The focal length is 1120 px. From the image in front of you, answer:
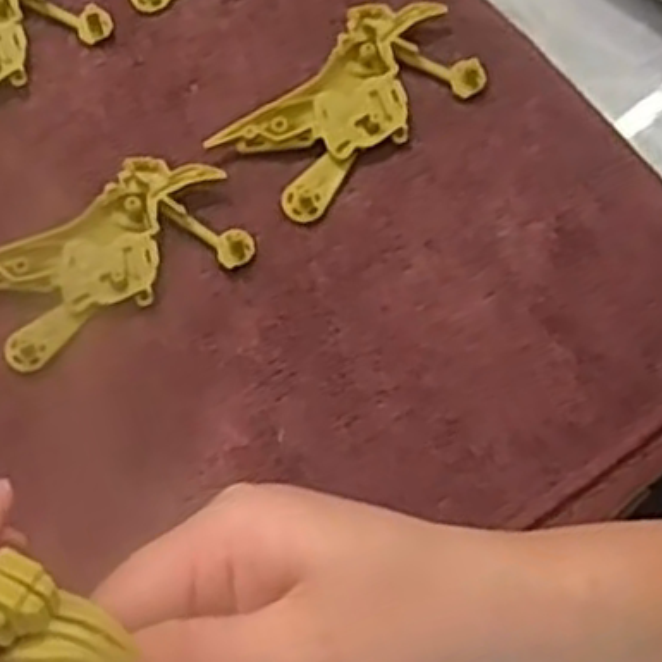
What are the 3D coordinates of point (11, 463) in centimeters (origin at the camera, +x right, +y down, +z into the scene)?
(-11.3, 4.7, 38.6)

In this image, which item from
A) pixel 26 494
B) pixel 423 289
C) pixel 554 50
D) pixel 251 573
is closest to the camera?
pixel 251 573

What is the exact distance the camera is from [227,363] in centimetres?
40.4

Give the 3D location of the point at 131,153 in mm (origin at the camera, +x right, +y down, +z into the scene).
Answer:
(-77, -68, 428)

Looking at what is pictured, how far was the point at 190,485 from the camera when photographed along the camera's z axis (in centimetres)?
38.8

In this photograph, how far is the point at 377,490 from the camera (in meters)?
0.40

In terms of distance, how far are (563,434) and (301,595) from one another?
18.0 cm

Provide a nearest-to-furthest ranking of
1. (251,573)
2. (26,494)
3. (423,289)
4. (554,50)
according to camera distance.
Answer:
(251,573), (26,494), (423,289), (554,50)

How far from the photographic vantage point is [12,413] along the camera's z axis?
392mm

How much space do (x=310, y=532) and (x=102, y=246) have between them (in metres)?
0.19

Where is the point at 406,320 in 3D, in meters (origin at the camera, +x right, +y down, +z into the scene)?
(0.027, -0.004, 0.419)

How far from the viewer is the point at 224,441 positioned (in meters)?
0.40

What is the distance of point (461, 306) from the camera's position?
0.42m

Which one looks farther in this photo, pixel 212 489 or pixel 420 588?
pixel 212 489

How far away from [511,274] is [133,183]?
0.475 ft

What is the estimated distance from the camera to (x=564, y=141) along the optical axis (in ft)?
1.49

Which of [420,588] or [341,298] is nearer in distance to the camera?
[420,588]

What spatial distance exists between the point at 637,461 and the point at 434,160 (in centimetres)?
13.5

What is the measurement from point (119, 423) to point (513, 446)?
0.14m

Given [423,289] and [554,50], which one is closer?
[423,289]

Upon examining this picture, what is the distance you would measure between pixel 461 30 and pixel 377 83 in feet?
0.15

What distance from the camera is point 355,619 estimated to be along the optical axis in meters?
0.25

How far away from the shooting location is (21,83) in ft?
1.42
